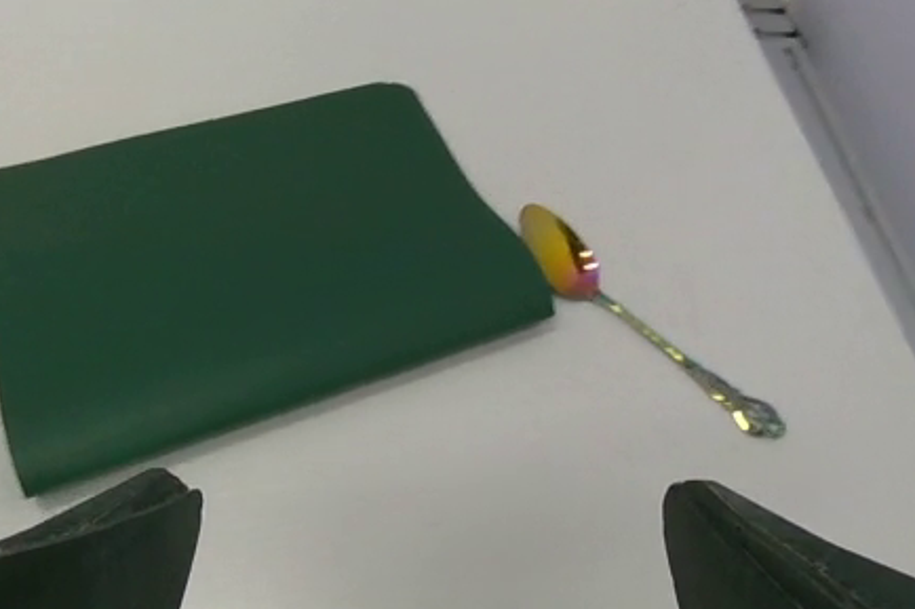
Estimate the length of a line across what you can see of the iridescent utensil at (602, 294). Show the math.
True size ≈ 19.3 cm
Endpoints: (518, 219), (760, 436)
Size in the image = √((760 − 518)² + (436 − 219)²) = 325 px
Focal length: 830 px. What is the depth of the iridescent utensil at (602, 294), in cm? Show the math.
Distance from the camera = focal length × true size / size in the image = 830 × 19.3 / 325 = 49.3 cm
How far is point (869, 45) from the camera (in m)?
0.650
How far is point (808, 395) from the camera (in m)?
0.506
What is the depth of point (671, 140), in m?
0.594
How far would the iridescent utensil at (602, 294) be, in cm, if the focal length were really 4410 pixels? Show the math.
Distance from the camera = focal length × true size / size in the image = 4410 × 19.3 / 325 = 261.9 cm
